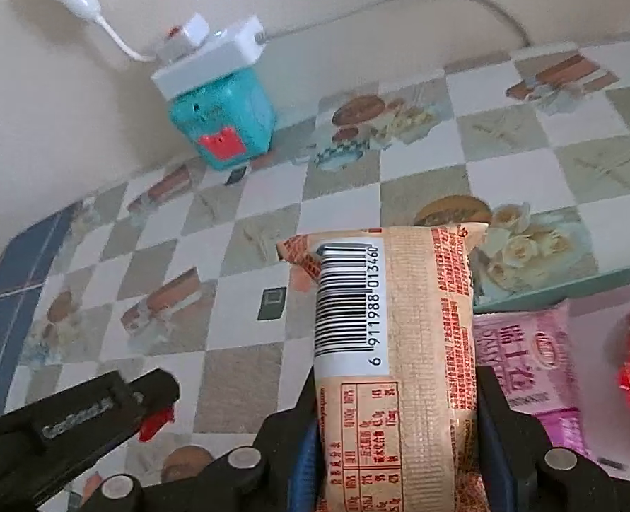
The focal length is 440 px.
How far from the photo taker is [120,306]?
38.0cm

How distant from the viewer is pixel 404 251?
0.354 feet

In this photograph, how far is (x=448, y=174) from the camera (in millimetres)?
299

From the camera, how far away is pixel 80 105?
0.465 meters

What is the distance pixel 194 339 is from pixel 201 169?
217mm

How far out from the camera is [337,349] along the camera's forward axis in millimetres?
98

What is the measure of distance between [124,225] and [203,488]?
453mm

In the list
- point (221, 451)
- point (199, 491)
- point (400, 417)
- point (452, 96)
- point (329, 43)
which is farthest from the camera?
point (329, 43)

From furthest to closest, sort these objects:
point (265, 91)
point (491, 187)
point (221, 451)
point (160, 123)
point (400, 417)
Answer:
point (160, 123), point (265, 91), point (491, 187), point (221, 451), point (400, 417)

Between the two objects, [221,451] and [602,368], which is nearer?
[602,368]

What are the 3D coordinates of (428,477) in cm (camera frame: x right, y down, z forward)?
(2.3, 4.9, 8.5)

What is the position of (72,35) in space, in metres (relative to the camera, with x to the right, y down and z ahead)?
(-0.285, -0.241, 0.388)

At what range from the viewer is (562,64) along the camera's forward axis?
31.6cm

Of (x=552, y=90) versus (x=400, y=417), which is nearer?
(x=400, y=417)

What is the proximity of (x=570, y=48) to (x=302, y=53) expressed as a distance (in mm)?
261

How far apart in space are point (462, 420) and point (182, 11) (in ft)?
1.401

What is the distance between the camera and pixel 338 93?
0.431 metres

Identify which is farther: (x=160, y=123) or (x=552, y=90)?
(x=160, y=123)

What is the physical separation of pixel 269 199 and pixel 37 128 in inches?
15.29

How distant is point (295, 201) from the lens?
1.159 feet

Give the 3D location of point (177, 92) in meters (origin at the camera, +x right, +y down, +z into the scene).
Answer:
(-0.135, -0.152, 0.380)

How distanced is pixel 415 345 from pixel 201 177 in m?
0.395

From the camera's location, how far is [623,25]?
12.35 inches
